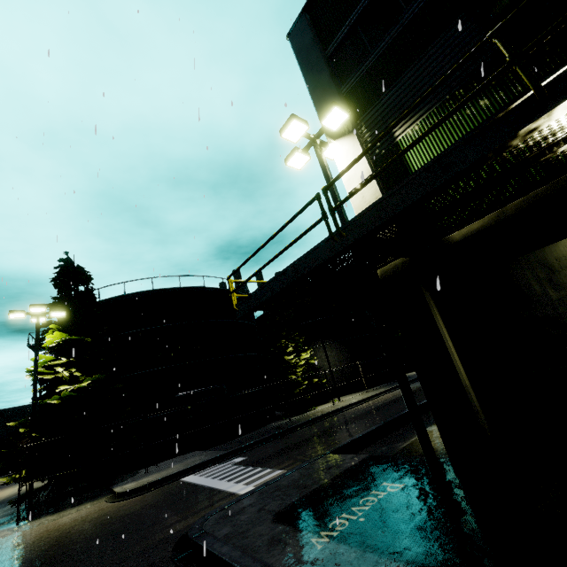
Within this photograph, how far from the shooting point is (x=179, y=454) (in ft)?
62.2

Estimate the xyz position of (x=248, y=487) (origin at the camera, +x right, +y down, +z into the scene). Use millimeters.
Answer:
(-1202, 7012, 9734)

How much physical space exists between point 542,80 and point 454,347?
5034mm

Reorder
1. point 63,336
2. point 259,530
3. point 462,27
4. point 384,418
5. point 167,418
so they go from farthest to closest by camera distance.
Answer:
1. point 167,418
2. point 63,336
3. point 384,418
4. point 462,27
5. point 259,530

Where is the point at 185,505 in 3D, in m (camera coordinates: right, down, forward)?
(-3.32, 7.52, 9.60)

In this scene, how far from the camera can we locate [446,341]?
633 cm

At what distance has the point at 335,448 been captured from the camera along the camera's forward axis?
10617mm

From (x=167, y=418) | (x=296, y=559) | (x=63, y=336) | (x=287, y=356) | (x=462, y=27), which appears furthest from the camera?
(x=287, y=356)

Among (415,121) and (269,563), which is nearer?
(269,563)

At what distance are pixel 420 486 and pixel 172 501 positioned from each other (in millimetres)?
8979

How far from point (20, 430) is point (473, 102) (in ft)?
81.6

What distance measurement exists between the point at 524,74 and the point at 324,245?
337cm

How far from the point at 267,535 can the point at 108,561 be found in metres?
4.58

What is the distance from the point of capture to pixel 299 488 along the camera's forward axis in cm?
771

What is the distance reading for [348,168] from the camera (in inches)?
193

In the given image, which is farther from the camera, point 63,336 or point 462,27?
point 63,336

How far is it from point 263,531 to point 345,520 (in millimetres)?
1770

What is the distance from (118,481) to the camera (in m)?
15.4

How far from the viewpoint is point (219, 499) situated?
9.34 metres

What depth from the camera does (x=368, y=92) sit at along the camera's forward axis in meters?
8.27

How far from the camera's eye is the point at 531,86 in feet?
10.0

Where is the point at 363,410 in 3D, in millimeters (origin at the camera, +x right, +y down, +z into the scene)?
(5493, 8709, 19422)

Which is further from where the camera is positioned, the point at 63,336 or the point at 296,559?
the point at 63,336
